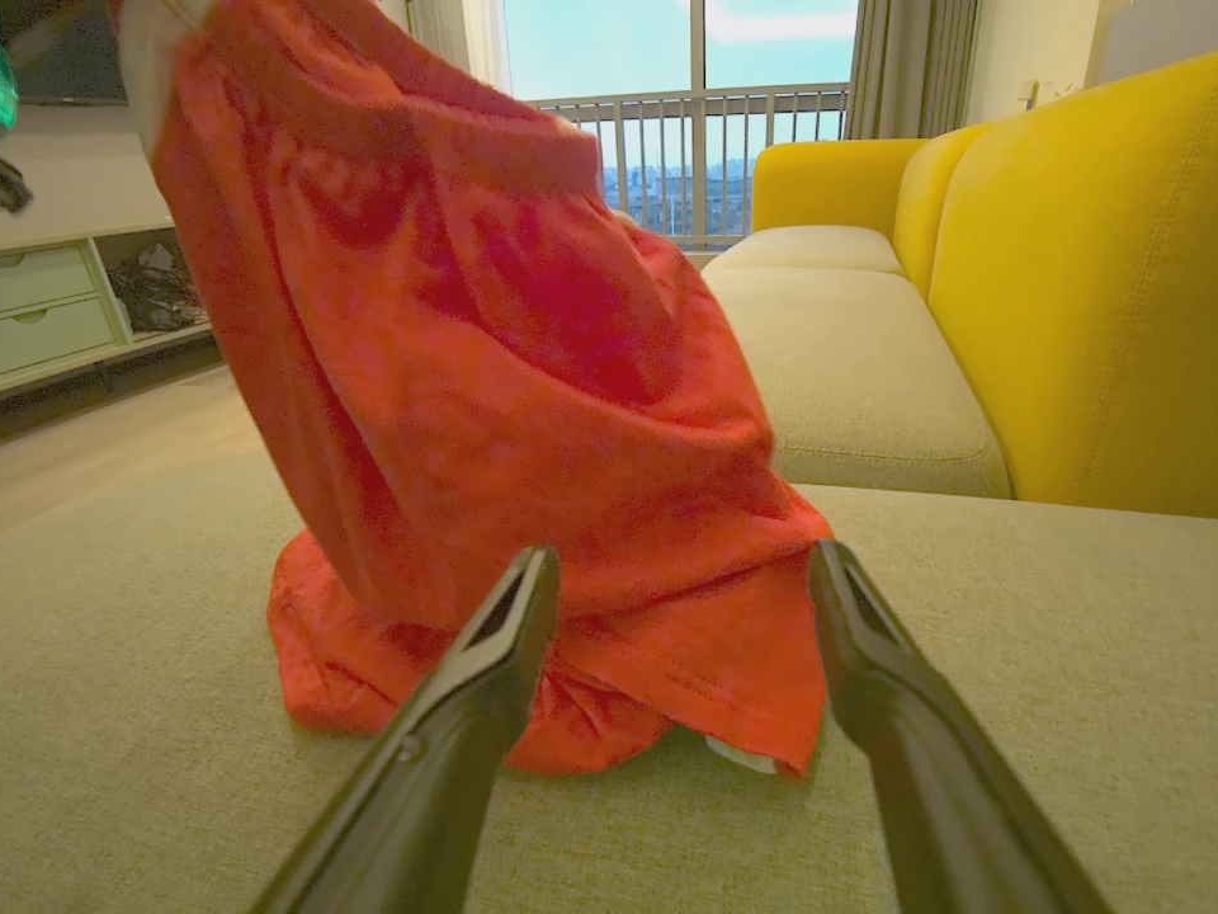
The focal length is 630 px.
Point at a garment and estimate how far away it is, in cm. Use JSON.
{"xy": [468, 368], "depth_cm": 19.8}
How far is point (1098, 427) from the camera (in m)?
0.525
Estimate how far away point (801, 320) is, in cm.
98.8
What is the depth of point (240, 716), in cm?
26.7
